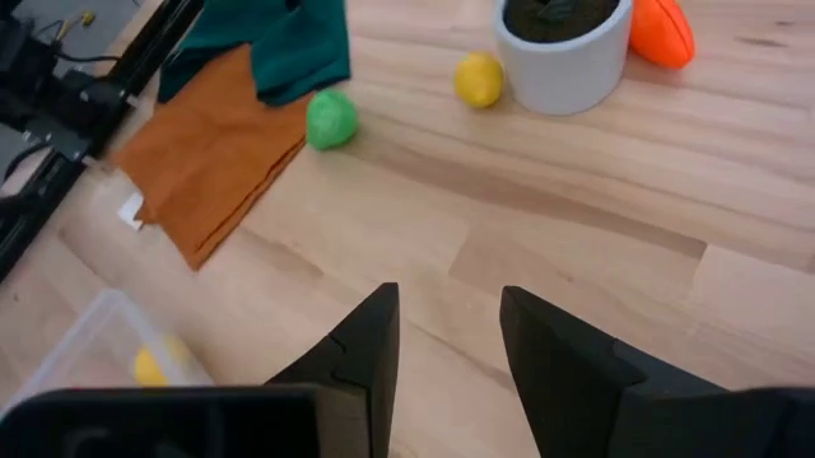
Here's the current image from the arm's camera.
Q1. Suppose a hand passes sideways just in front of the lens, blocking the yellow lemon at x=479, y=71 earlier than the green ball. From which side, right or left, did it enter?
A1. right

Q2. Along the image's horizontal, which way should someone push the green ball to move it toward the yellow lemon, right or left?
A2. right

